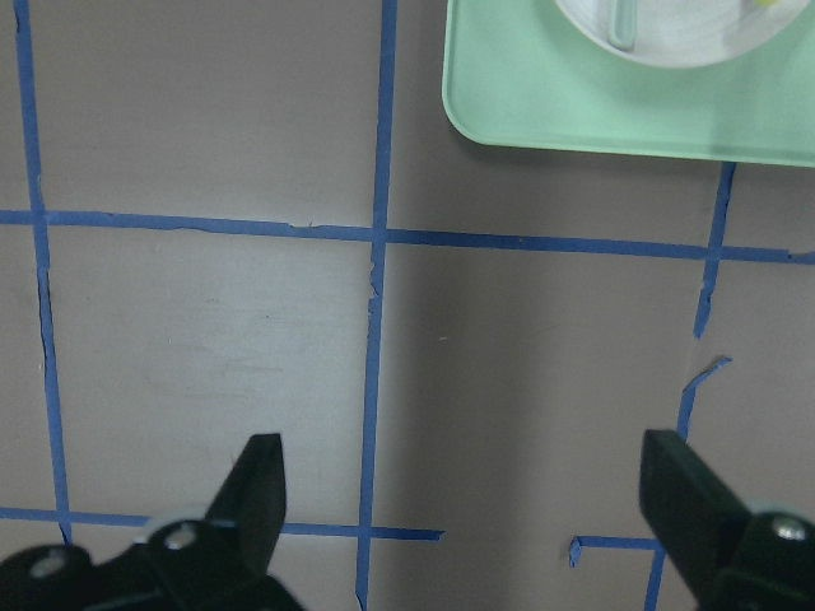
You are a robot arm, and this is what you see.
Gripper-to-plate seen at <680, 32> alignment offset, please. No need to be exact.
15 cm right; 16 cm up

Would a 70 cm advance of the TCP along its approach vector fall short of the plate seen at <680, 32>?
nope

